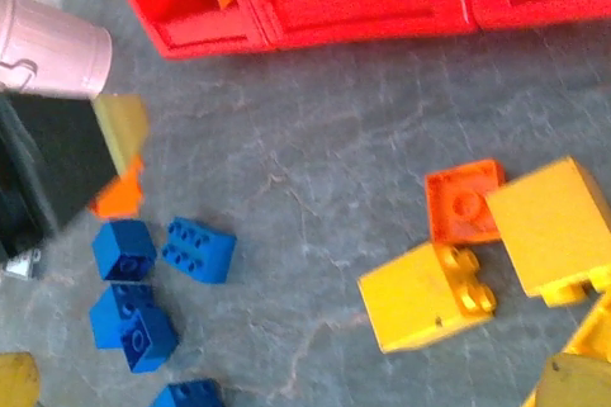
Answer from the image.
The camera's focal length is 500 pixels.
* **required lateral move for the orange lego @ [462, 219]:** right
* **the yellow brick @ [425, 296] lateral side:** right
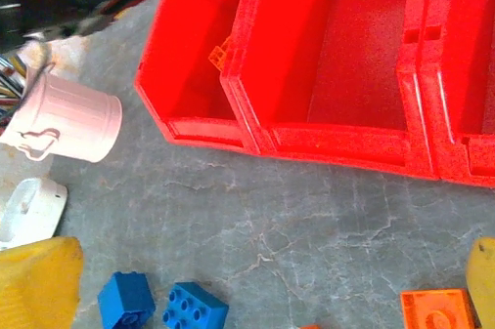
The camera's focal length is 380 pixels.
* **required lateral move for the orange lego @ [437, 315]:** right
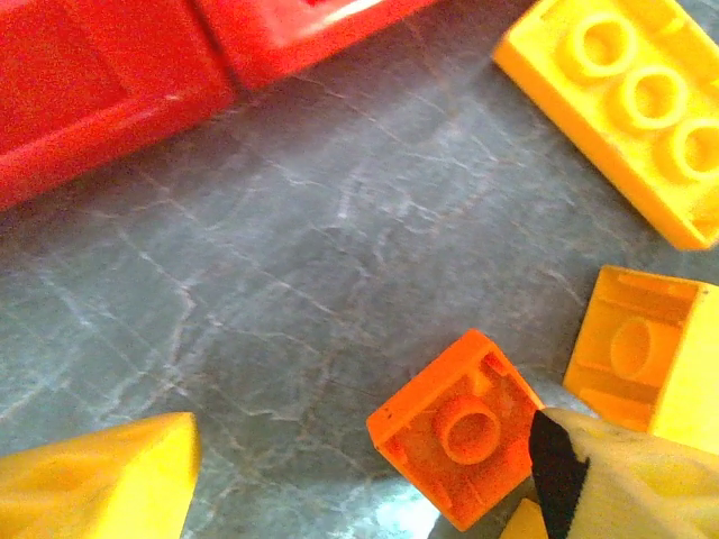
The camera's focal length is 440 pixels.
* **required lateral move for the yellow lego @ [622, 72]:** right
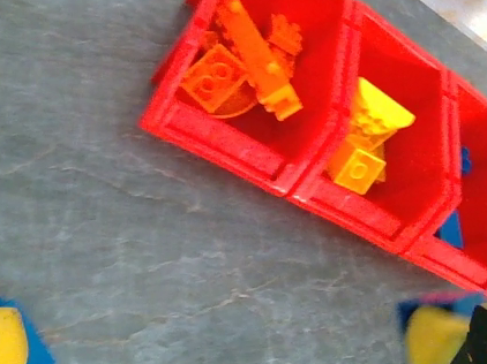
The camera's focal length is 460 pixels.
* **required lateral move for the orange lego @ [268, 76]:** right
